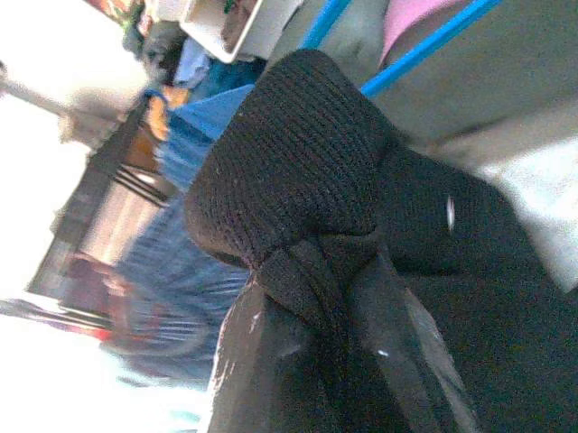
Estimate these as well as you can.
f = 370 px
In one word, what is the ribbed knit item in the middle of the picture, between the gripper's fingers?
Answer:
Garment
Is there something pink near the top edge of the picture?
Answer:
Yes, there is something pink.
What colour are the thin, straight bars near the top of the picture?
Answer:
The thin bars are bright blue.
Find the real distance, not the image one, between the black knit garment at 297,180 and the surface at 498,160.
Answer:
97.6 centimeters
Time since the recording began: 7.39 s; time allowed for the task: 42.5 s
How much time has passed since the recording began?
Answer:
7.39 s have passed since the recording began.
